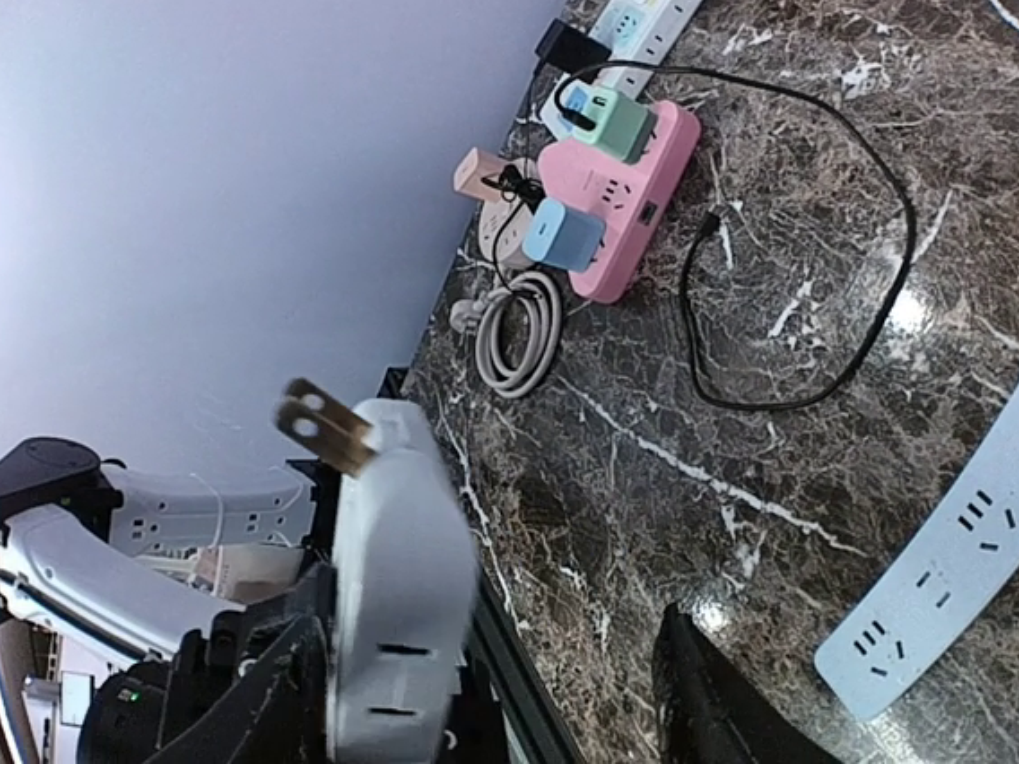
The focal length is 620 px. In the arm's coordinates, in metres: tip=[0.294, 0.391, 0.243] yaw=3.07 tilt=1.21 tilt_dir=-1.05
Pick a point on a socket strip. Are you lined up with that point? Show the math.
Socket strip: pixel (960, 585)
Going straight down, the gripper lands at: (911, 579)
Gap right in the picture ≈ 0.022 m
Gap up in the picture ≈ -0.006 m
Picture right, in the arm's axes = (cos(yaw), sin(yaw)) = (cos(3.07), sin(3.07)) = (-0.997, 0.072)
Picture up, in the arm's axes = (-sin(yaw), cos(yaw)) = (-0.072, -0.997)
Move = gap right × picture right + gap up × picture up = 0.022 × (-0.997, 0.072) + (-0.006) × (-0.072, -0.997) = (-0.022, 0.008) m
Target = tip + move = (0.294, 0.391) + (-0.022, 0.008) = (0.272, 0.399) m
Distance to move = √((-0.022)² + 0.008²) = 0.023 m
Lined up (within 0.02 m)? 0.023 ≥ 0.02, so no
